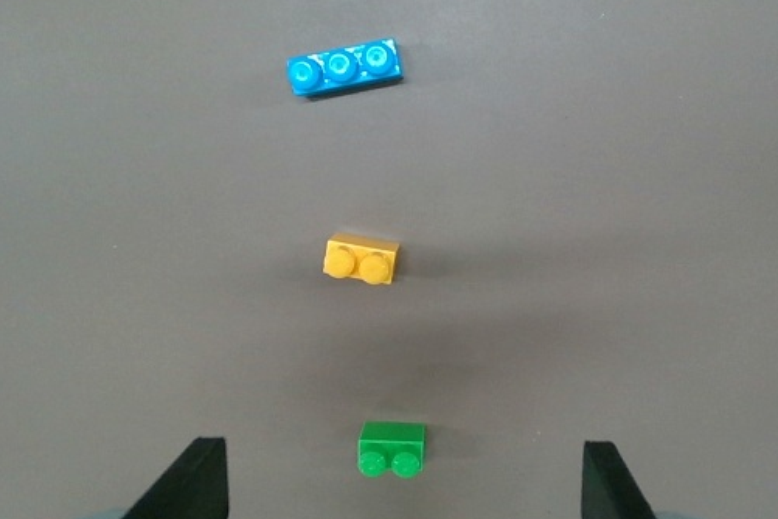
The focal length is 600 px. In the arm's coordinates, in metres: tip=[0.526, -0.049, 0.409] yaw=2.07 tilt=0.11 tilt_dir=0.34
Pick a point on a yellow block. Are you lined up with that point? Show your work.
Yellow block: pixel (353, 257)
Going straight down, the gripper lands at: (442, 203)
Error right in the image ≈ -0.080 m
Error up in the image ≈ -0.041 m
Image right, in the arm's axes = (cos(yaw), sin(yaw)) = (cos(2.07), sin(2.07)) = (-0.479, 0.878)
Image up, in the arm's axes = (-sin(yaw), cos(yaw)) = (-0.878, -0.479)
Move = error right * image right + error up * image up = -0.080 * (-0.479, 0.878) + (-0.041) * (-0.878, -0.479) = (0.074, -0.051) m
Target = tip + move = (0.526, -0.049) + (0.074, -0.051) = (0.600, -0.100) m
Distance to move = sqrt(0.074^2 + (-0.051)^2) = 0.090 m
Lined up (within 0.02 m)? 0.090 >= 0.02, so no
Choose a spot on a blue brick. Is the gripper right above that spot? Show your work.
Blue brick: pixel (367, 64)
Going straight down, the gripper lands at: (442, 203)
Error right in the image ≈ -0.061 m
Error up in the image ≈ 0.127 m
Image right, in the arm's axes = (cos(yaw), sin(yaw)) = (cos(2.07), sin(2.07)) = (-0.479, 0.878)
Image up, in the arm's axes = (-sin(yaw), cos(yaw)) = (-0.878, -0.479)
Move = error right * image right + error up * image up = -0.061 * (-0.479, 0.878) + 0.127 * (-0.878, -0.479) = (-0.082, -0.114) m
Target = tip + move = (0.526, -0.049) + (-0.082, -0.114) = (0.444, -0.163) m
Distance to move = sqrt((-0.082)^2 + (-0.114)^2) = 0.140 m
Lined up (within 0.02 m)? 0.140 >= 0.02, so no
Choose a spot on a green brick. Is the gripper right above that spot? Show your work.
Green brick: pixel (390, 445)
Going straight down, the gripper lands at: (442, 203)
Error right in the image ≈ -0.054 m
Error up in the image ≈ -0.229 m
Image right, in the arm's axes = (cos(yaw), sin(yaw)) = (cos(2.07), sin(2.07)) = (-0.479, 0.878)
Image up, in the arm's axes = (-sin(yaw), cos(yaw)) = (-0.878, -0.479)
Move = error right * image right + error up * image up = -0.054 * (-0.479, 0.878) + (-0.229) * (-0.878, -0.479) = (0.227, 0.062) m
Target = tip + move = (0.526, -0.049) + (0.227, 0.062) = (0.753, 0.013) m
Distance to move = sqrt(0.227^2 + 0.062^2) = 0.235 m
Lined up (within 0.02 m)? 0.235 >= 0.02, so no
